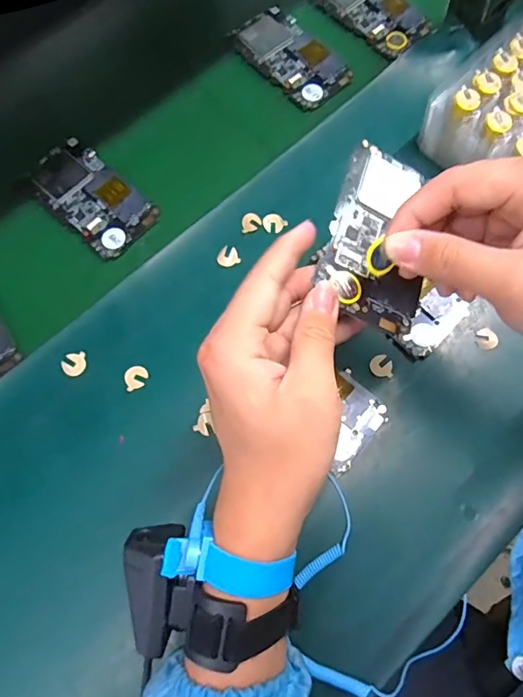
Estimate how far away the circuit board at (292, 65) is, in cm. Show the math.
Endpoints: (248, 20), (334, 95)
True size ≈ 11.1 cm
Apparent size = √((334 − 248)² + (95 − 20)²) = 114 px
Focal length ≈ 480 px
Distance = focal length × true size / apparent size = 480 × 11.1 / 114 = 46.7 cm
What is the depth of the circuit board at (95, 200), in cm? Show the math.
Endpoints: (46, 155), (139, 238)
True size ≈ 11.1 cm
Apparent size = √((139 − 46)² + (238 − 155)²) = 125 px
Distance = focal length × true size / apparent size = 480 × 11.1 / 125 = 42.6 cm
